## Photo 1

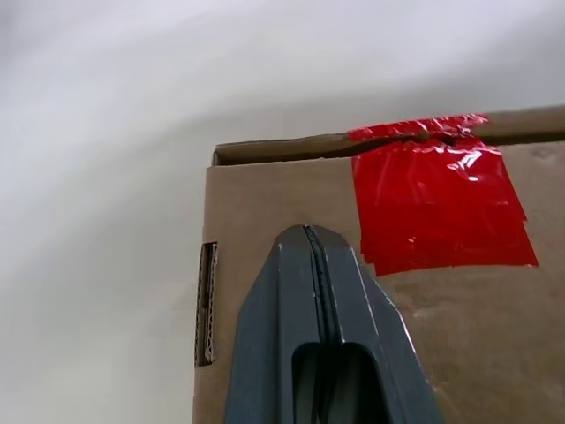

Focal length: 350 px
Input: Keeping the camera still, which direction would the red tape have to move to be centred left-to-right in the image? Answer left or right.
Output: Left
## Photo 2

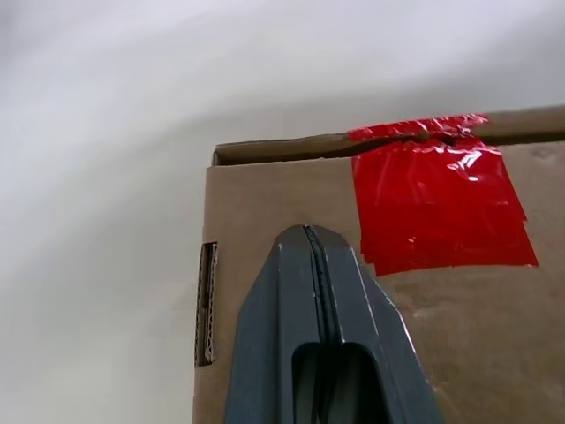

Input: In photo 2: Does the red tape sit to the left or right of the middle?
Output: Right
